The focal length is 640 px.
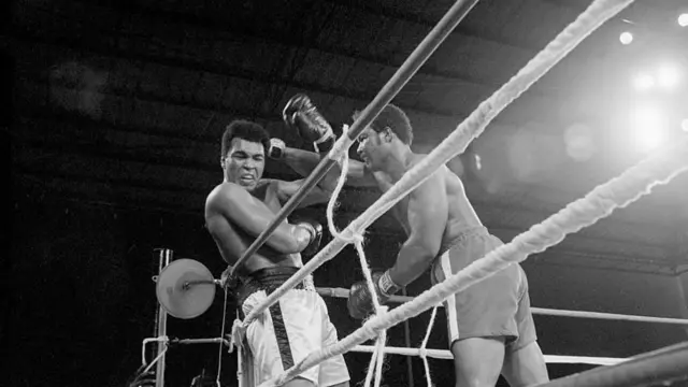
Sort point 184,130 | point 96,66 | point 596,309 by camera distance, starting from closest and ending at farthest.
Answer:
point 96,66, point 184,130, point 596,309

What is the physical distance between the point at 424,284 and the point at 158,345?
6.08 meters

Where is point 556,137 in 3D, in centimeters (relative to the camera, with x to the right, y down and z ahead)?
(247, -66, 748)

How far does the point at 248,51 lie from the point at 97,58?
130cm

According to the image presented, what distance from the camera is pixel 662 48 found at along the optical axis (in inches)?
226

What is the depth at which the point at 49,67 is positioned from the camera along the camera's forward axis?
5641 millimetres

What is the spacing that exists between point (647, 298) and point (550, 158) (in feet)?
13.1

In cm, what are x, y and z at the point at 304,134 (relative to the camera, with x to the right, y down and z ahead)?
(-13, -20, 217)

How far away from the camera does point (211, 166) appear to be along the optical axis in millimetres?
7234

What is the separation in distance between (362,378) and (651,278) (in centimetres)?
549

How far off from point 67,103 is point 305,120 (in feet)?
15.7

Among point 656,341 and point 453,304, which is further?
point 656,341

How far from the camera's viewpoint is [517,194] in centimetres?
848

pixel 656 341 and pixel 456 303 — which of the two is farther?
pixel 656 341

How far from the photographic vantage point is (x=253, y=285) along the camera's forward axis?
1938 mm

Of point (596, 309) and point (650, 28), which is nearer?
point (650, 28)

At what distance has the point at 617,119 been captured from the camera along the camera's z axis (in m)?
6.90

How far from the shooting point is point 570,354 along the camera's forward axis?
9.46 m

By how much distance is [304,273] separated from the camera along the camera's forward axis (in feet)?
4.67

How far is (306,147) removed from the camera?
7105 millimetres

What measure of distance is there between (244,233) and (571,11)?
4.39m

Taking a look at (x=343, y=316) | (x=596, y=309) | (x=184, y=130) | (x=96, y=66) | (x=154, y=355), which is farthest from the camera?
(x=596, y=309)

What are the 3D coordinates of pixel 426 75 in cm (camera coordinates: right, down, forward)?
(79, -113, 617)
